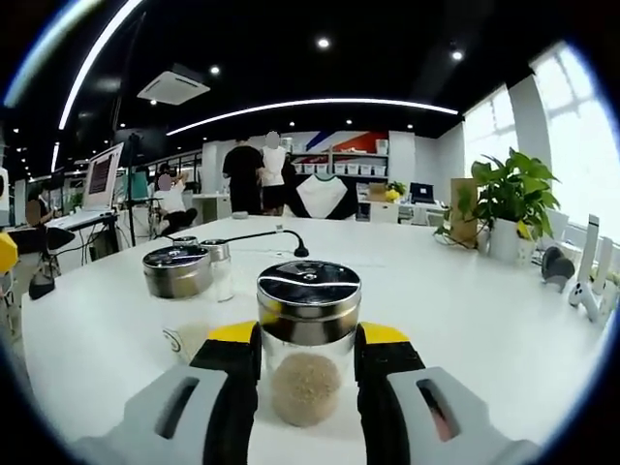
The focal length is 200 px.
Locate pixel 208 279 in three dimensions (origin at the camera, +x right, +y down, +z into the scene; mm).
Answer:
(-69, 33, 129)

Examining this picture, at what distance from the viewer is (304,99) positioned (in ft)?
11.384

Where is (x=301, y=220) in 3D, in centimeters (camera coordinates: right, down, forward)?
(-3.1, -6.4, 103.0)

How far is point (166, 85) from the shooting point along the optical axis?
1777 millimetres

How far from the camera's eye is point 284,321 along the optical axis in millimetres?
82

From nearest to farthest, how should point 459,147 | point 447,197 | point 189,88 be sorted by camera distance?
point 189,88, point 459,147, point 447,197

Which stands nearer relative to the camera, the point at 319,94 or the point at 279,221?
the point at 279,221

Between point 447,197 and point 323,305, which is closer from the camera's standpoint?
point 323,305

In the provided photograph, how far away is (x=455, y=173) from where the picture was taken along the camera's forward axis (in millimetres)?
3217

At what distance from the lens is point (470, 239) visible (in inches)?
21.78

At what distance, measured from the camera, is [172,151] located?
477.5cm

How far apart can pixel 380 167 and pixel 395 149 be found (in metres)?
0.617

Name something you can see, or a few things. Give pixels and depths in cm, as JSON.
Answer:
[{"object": "upright seasoning bottle", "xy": [308, 340], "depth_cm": 8.1}]

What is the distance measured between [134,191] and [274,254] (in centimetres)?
169.2

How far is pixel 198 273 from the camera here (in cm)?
11.8

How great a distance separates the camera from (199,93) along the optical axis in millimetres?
2333

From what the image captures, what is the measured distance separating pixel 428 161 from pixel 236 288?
528.6cm

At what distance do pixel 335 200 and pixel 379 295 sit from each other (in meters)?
0.967
